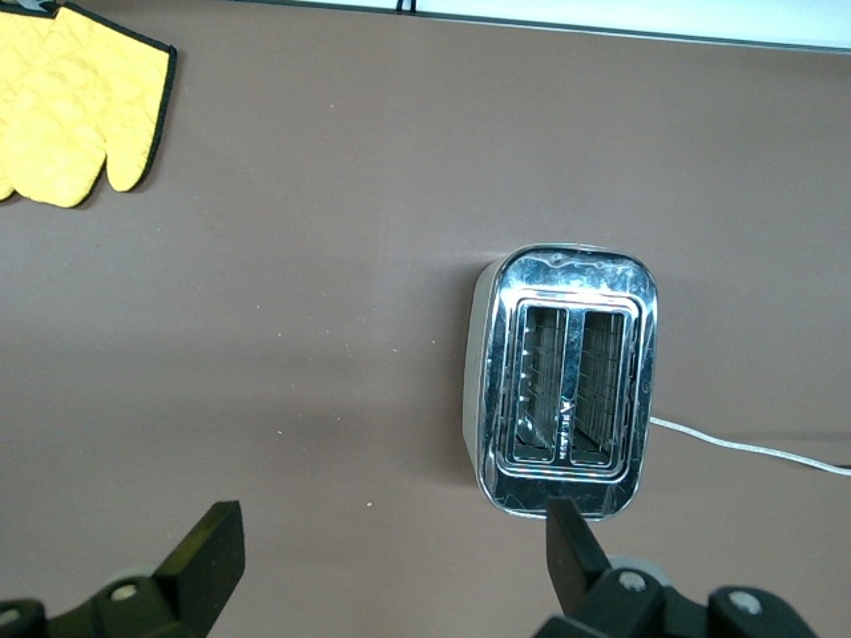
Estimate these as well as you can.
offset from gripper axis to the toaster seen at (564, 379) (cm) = 14 right, 3 down
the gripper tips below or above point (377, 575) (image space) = above
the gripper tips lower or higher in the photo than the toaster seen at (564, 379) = lower
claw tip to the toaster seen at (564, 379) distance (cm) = 33
